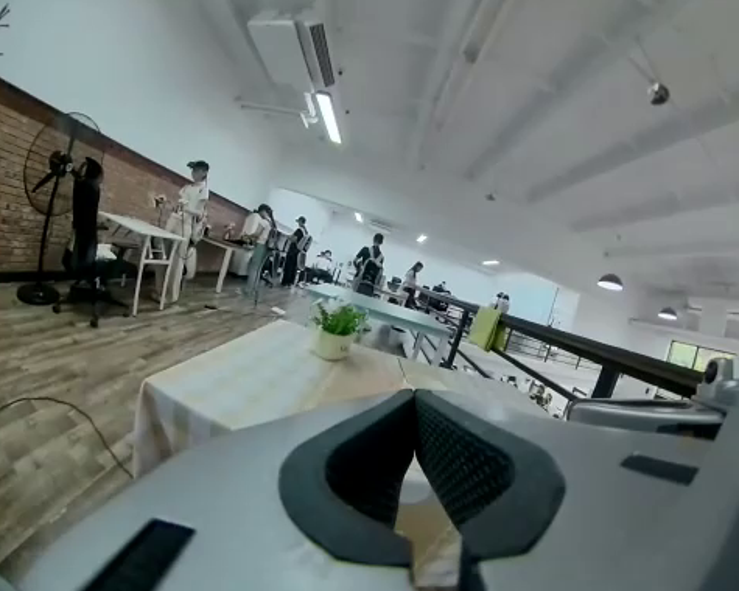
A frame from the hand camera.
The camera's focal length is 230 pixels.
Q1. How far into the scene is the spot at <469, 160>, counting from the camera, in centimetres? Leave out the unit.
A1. 346.6

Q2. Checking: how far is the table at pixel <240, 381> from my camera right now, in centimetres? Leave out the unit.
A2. 44.1

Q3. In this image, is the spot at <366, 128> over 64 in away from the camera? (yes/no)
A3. Yes.

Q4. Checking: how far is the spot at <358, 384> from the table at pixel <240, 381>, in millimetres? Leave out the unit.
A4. 276

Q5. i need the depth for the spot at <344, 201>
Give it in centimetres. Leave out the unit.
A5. 452.0

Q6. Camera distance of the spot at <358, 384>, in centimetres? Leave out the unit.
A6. 58.4

